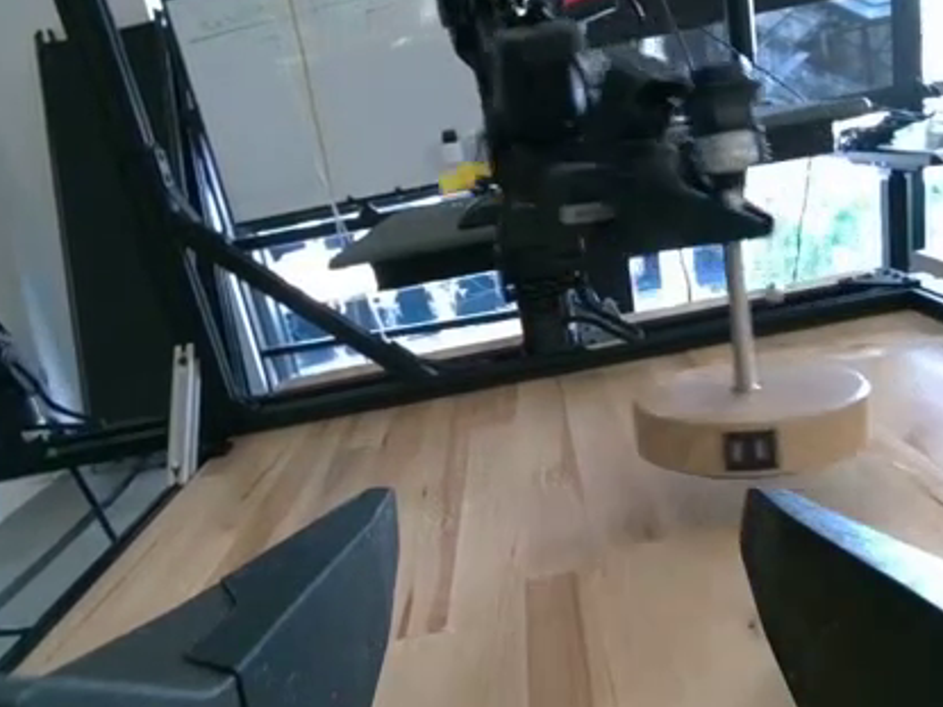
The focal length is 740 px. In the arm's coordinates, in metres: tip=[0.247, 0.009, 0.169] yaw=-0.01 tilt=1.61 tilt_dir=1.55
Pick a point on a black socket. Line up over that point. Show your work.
Black socket: at (750, 455)
Going straight down, the gripper lands: below the image
Gap right in the image ≈ 0.102 m
Gap up in the image ≈ 0.277 m
Image right, in the arm's axes = (cos(yaw), sin(yaw)) = (cos(-0.01), sin(-0.01)) = (1.000, -0.010)
Image up, in the arm's axes = (-sin(yaw), cos(yaw)) = (0.010, 1.000)
Move = gap right * image right + gap up * image up = 0.102 * (1.000, -0.010) + 0.277 * (0.010, 1.000) = (0.105, 0.276) m
Goal = tip + move = (0.247, 0.009) + (0.105, 0.276) = (0.352, 0.285) m
Distance to move = sqrt(0.105^2 + 0.276^2) = 0.295 m
Lined up already (within 0.02 m)? 0.295 >= 0.02, so no
